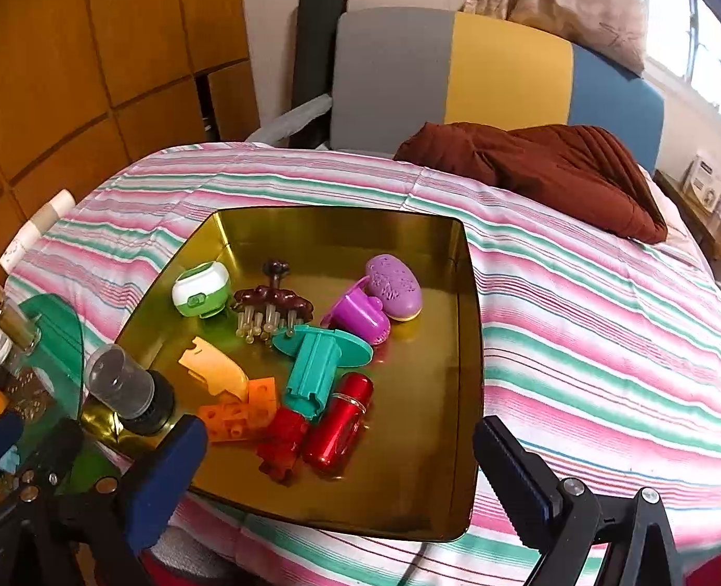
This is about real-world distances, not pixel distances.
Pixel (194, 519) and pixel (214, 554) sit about 4.0 centimeters from each other.
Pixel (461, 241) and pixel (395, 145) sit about 79.7 centimeters from each other.
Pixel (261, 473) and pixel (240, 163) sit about 52.6 centimeters from each other.
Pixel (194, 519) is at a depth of 16.3 centimeters.
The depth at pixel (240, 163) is 53.1 centimeters.
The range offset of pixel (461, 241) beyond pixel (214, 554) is 11.7 centimeters.
